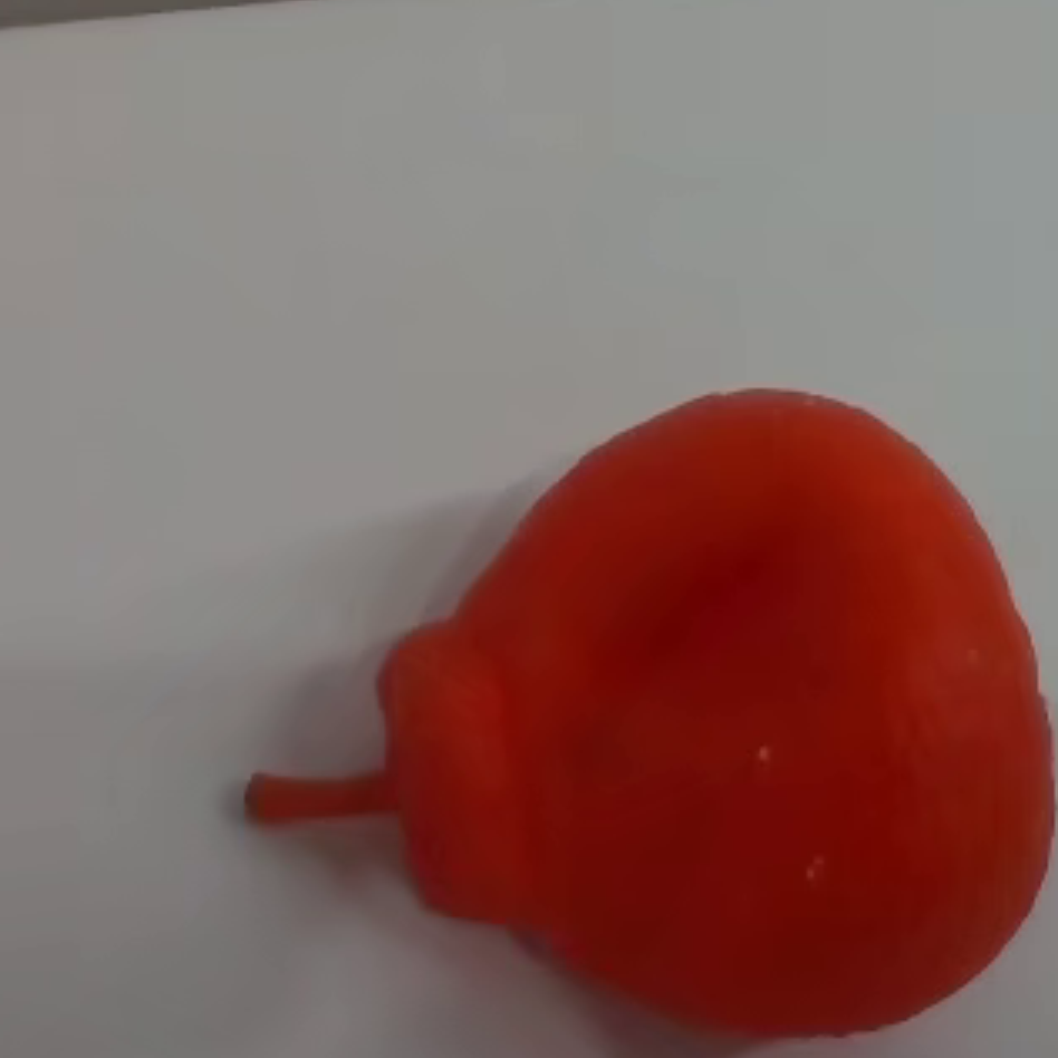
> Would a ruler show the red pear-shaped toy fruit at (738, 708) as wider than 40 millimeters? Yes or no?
yes
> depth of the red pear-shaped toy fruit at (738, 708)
23.9 centimeters
